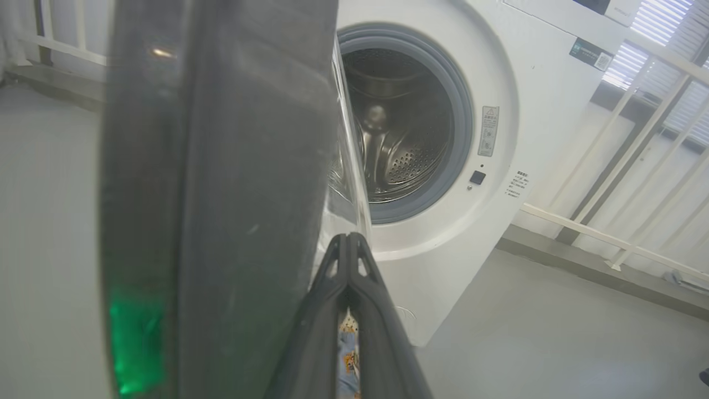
Prompt: I want the one farther from the camera, point (x=501, y=109) or point (x=595, y=276). Answer in JSON.
Response: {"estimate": "point (x=595, y=276)"}

Prompt: Which is at a greater distance from the camera, point (x=434, y=30) or point (x=534, y=299)? Answer in JSON.
Response: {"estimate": "point (x=534, y=299)"}

Prompt: Is it point (x=478, y=126) or point (x=388, y=42) that's closer to the camera? Answer in JSON.
Response: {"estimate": "point (x=388, y=42)"}

Prompt: Report the depth value at point (x=611, y=46). (in inches) Answer in JSON.
Response: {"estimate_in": 14.2}

Prompt: Point (x=388, y=42) is how far from point (x=478, y=126), in inches? Answer in JSON.
Response: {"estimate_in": 7.5}

